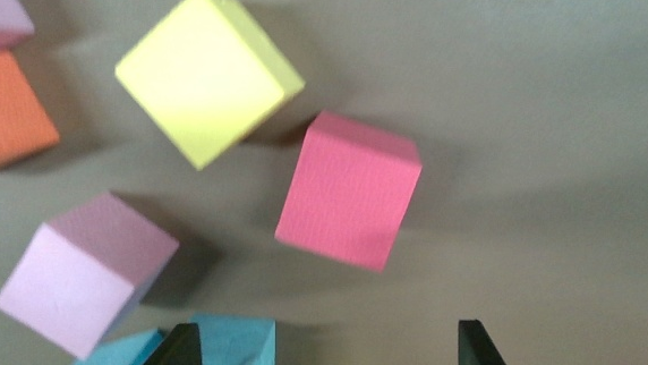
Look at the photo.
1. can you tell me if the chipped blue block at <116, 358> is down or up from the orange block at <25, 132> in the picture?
down
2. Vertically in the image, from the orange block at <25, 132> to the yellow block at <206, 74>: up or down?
up
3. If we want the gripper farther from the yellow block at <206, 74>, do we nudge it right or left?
right
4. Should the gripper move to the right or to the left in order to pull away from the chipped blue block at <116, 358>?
right
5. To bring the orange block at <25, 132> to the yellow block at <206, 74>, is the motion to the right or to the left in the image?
right
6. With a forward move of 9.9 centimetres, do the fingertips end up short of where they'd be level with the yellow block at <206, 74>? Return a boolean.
false
